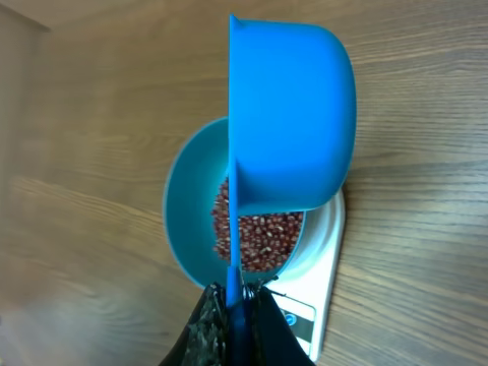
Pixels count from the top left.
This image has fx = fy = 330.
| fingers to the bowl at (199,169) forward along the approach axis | 0.27 meters |
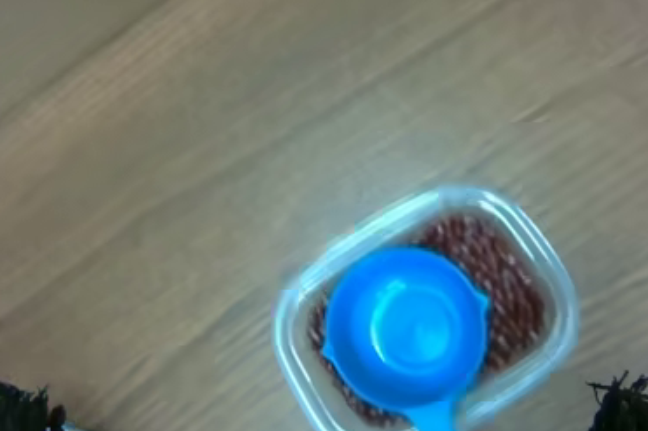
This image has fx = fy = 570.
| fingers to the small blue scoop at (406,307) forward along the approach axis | 0.20 meters |
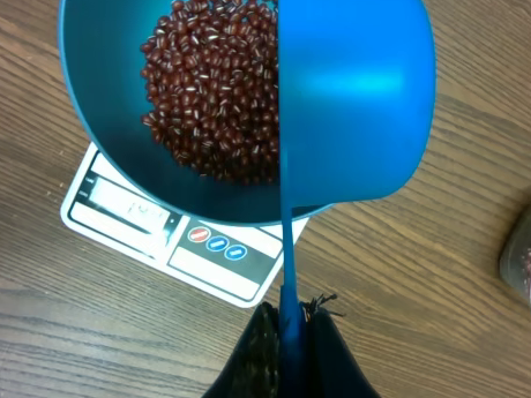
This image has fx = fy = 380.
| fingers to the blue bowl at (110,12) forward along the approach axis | 0.13 meters |
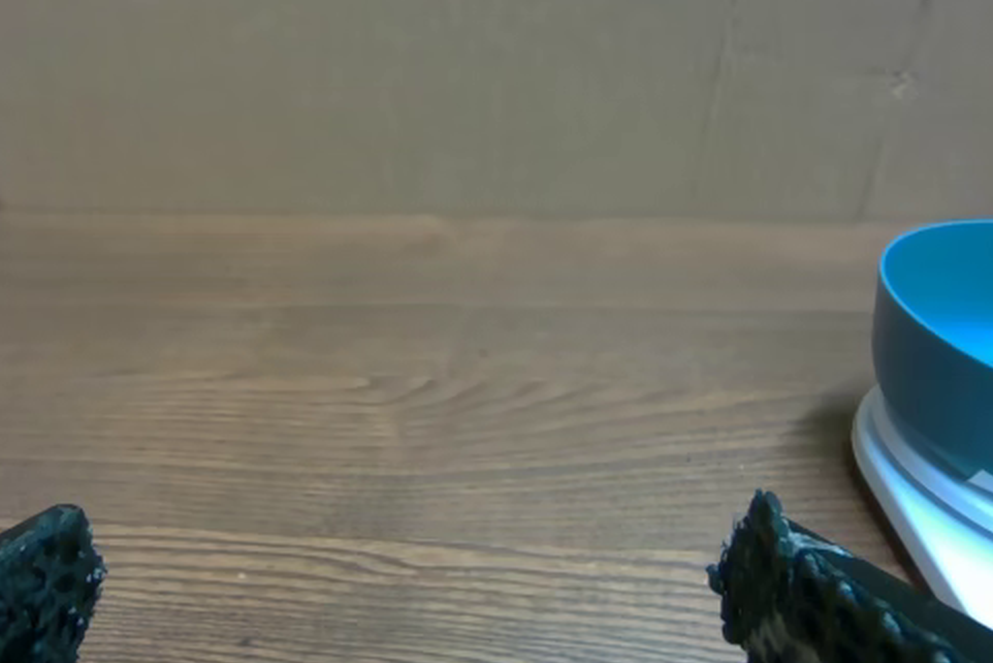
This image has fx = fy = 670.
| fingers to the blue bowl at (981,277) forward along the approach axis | 0.23 meters |
